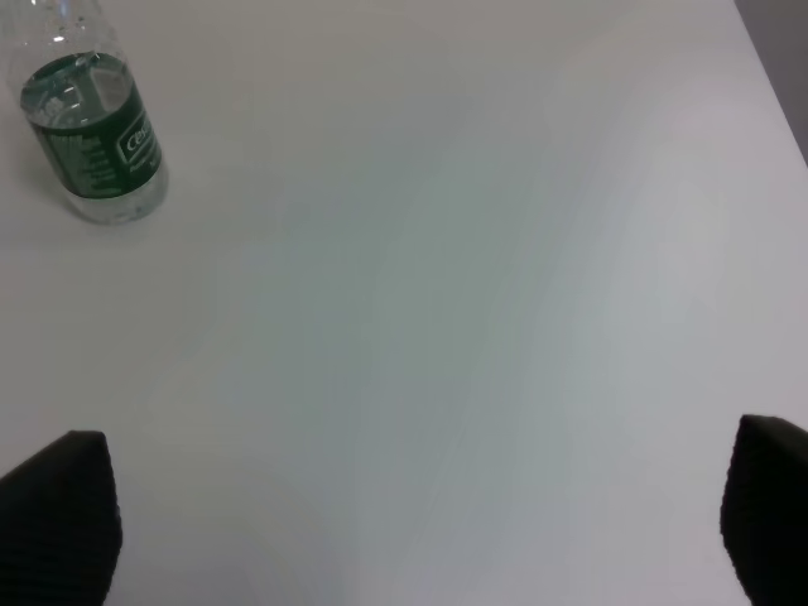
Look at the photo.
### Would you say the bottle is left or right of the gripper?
Left

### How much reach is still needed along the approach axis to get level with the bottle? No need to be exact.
Approx. 29 cm

